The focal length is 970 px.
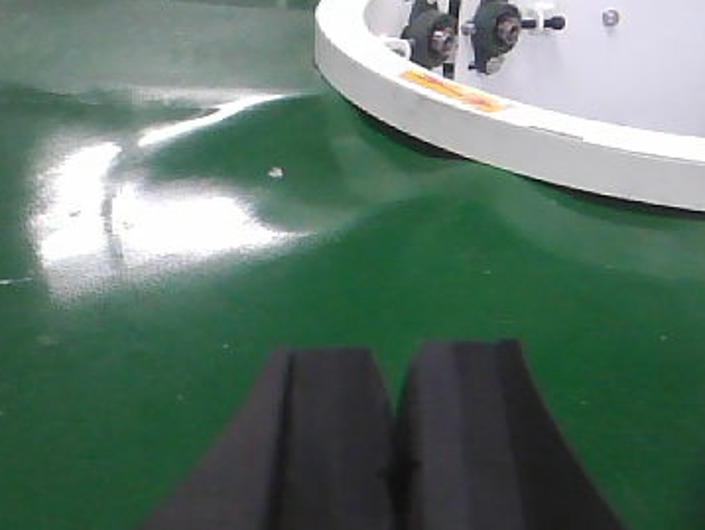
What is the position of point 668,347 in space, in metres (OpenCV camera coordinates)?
(0.143, 0.037, 0.445)

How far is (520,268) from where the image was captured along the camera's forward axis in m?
0.500

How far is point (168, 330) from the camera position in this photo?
0.432m

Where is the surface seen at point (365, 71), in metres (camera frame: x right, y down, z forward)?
(0.008, -0.132, 0.658)

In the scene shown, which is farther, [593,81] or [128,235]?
[593,81]

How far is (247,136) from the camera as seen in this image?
63.1cm

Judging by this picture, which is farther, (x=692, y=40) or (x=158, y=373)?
(x=692, y=40)

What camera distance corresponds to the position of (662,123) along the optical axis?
1119 millimetres

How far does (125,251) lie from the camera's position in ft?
1.609

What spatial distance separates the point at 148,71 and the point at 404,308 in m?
0.362

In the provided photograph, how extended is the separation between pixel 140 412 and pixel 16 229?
168mm

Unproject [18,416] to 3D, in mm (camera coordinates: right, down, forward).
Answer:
(-124, 56, 378)

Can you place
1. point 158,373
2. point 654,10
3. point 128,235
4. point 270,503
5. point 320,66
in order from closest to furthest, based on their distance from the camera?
point 270,503
point 158,373
point 128,235
point 320,66
point 654,10

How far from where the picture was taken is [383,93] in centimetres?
64.7

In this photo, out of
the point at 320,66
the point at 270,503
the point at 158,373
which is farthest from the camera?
the point at 320,66

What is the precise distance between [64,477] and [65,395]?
0.153 ft

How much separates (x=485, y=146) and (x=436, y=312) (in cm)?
17.3

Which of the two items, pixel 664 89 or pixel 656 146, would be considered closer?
pixel 656 146

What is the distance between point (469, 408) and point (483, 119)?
0.505 m

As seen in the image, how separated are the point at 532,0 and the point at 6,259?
0.738 metres

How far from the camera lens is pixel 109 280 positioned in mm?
466

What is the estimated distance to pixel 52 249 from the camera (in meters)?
0.488

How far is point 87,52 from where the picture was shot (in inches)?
30.13
